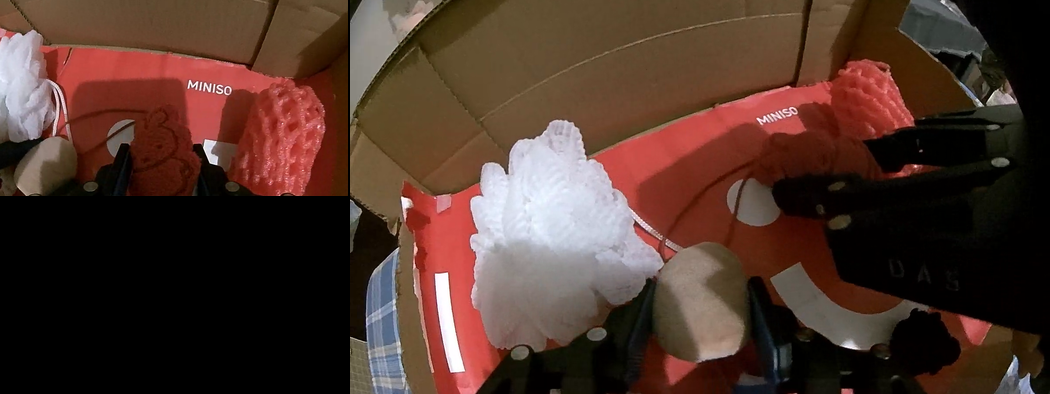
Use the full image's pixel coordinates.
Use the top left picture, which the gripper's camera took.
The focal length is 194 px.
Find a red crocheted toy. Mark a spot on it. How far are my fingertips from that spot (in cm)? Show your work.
Where the fingertips would meet: at (160, 153), depth ≈ 12.9 cm
Red crocheted toy: at (163, 169), depth ≈ 8.9 cm
Ahead = object depth − fingertip depth = 8.9 − 12.9 = -4.0 cm
Right of the fingertips ≈ 0.1 cm
Down from the fingertips ≈ -0.3 cm
Straight-line distance = √(ahead² + right² + down²) = √((-4.0)² + 0.1² + (-0.3)²) = 4.0 cm
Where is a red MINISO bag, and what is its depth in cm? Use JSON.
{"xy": [207, 90], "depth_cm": 14.6}
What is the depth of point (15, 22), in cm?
15.5
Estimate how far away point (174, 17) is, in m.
0.12
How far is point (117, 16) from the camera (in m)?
0.13
